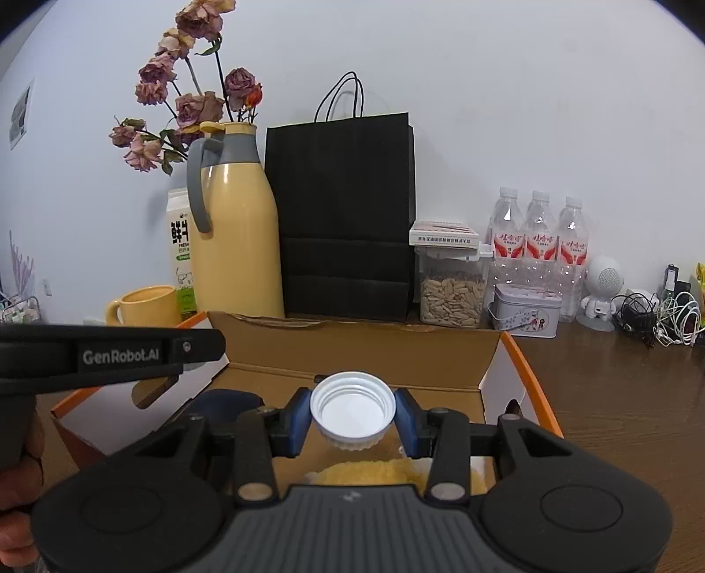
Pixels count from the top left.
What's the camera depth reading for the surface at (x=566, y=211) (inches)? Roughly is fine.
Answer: Along the camera's viewing axis, the surface at (x=566, y=211) is 18 in out.
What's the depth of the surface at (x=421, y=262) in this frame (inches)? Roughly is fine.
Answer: The camera sees the surface at (x=421, y=262) at a depth of 19 in.
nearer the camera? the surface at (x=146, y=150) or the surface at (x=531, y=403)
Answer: Between the surface at (x=146, y=150) and the surface at (x=531, y=403), the one closer to the camera is the surface at (x=531, y=403).
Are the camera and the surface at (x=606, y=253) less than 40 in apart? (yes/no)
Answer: Yes
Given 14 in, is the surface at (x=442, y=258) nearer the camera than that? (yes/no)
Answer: No
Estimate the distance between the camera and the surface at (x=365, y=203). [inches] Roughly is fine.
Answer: The depth of the surface at (x=365, y=203) is 19 in.
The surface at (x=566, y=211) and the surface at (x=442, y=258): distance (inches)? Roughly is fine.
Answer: Going straight from the surface at (x=566, y=211) to the surface at (x=442, y=258) covers 11 in.
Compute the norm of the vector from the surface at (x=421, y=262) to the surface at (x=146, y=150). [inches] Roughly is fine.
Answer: The straight-line distance between the surface at (x=421, y=262) and the surface at (x=146, y=150) is 20 in.
